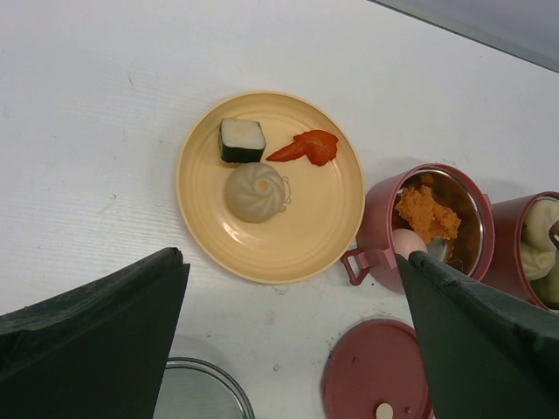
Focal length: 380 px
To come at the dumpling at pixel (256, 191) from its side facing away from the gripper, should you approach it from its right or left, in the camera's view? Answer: left
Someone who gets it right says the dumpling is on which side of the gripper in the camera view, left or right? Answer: left
